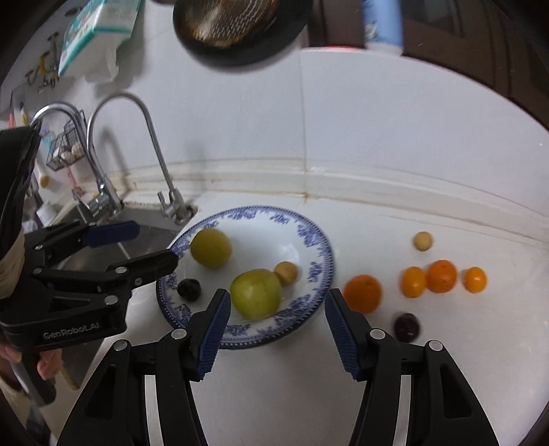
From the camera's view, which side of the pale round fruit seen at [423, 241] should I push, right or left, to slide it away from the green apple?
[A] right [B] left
B

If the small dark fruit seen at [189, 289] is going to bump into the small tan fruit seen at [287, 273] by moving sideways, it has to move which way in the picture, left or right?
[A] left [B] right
B

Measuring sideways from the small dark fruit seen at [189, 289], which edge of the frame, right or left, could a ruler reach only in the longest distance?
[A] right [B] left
A

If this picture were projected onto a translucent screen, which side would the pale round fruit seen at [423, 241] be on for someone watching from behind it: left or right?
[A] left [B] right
A

